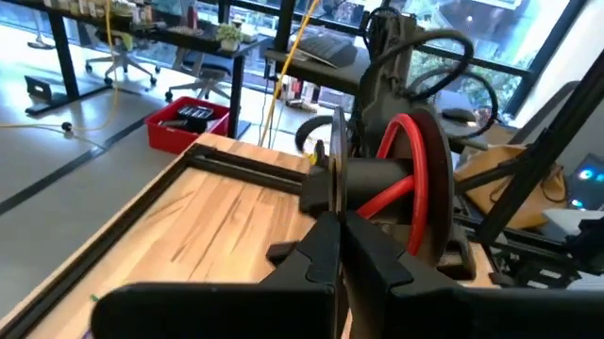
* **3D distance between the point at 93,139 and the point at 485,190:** 2.43 m
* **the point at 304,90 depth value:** 3.26 m
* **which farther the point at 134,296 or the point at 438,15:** the point at 438,15
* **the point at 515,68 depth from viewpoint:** 3.01 m
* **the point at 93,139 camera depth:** 2.13 m
